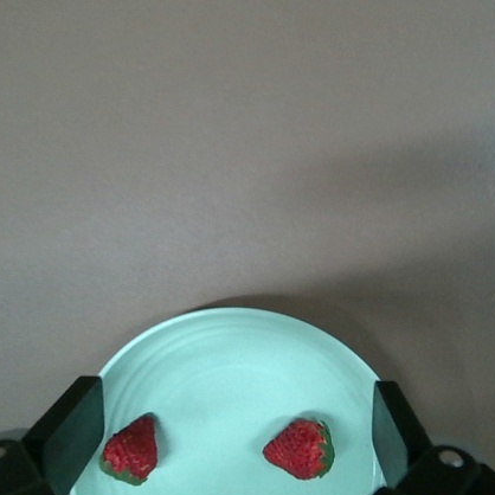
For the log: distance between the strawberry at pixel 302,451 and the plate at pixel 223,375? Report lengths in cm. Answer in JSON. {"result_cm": 6.3}
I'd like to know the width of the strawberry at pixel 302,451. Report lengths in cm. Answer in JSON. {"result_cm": 3.2}
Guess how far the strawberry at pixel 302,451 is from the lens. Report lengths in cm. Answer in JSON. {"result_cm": 25.3}
